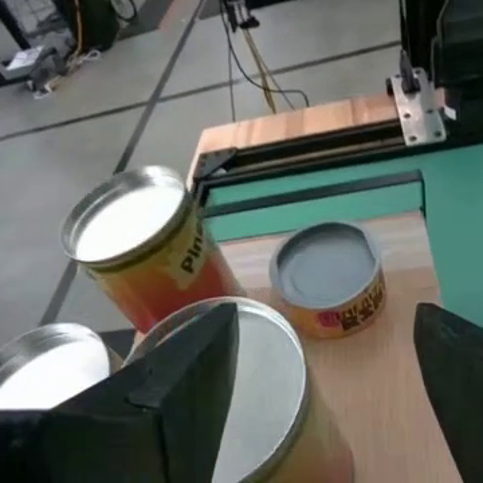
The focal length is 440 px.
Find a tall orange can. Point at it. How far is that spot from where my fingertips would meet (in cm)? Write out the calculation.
Where the fingertips would meet: pixel (328, 321), depth ≈ 11.0 cm
Tall orange can: pixel (144, 255), depth ≈ 19.9 cm
Forward = object depth - fingertip depth = 19.9 - 11.0 = 8.9 cm
Right of the fingertips ≈ -7.6 cm
Down from the fingertips ≈ -1.5 cm
Total distance = sqrt(forward^2 + right^2 + down^2) = sqrt(8.9^2 + (-7.6)^2 + (-1.5)^2) = 11.8 cm
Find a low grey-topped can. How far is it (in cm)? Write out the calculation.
Position in the image: (329, 275)
Edges: (304, 228), (355, 330)
Apparent size = sqrt((355 - 304)^2 + (330 - 228)^2) = 114 px
True size ≈ 6.9 cm
Depth = focal length * true size / apparent size = 440 * 6.9 / 114 = 26.6 cm
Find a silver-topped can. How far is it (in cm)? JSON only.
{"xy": [258, 383], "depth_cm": 13.6}
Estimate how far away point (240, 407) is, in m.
0.132
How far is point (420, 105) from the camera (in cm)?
59.7
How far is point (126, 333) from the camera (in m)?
1.596
